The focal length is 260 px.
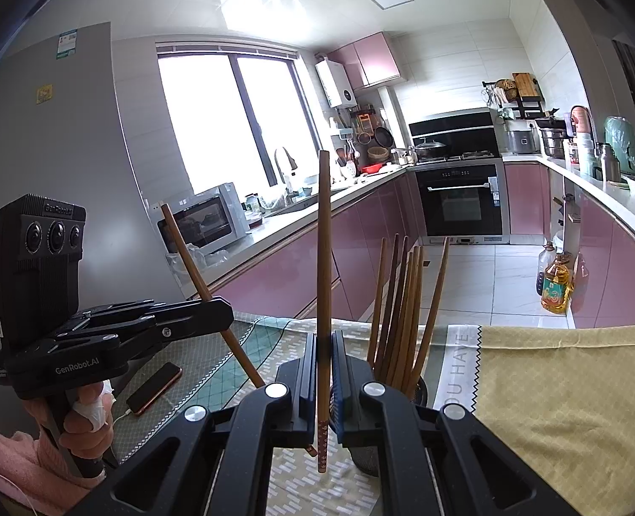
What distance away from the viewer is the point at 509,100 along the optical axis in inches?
64.95

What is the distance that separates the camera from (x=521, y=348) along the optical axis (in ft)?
0.84

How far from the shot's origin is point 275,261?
3.326ft

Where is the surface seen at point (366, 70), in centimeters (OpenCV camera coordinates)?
(49.8, -197.3, 217.1)

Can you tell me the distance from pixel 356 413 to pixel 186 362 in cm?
54.2

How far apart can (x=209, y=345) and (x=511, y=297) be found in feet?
5.58

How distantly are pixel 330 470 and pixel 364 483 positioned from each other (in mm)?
43

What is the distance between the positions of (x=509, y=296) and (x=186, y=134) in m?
2.29

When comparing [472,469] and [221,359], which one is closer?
[472,469]

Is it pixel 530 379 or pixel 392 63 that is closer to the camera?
pixel 530 379

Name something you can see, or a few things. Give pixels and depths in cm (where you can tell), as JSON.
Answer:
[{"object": "tablecloth", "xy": [552, 386]}, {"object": "phone", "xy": [155, 388], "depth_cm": 41.0}, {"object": "holder", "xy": [419, 390]}]

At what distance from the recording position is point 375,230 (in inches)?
67.58

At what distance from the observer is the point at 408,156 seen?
8.068ft

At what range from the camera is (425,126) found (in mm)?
2269

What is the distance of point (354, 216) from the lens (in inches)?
58.88

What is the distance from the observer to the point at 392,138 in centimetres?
262.1

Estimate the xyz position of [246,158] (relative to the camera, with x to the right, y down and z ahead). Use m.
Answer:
(-0.506, -0.720, 1.733)

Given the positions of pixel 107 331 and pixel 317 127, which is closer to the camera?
pixel 107 331
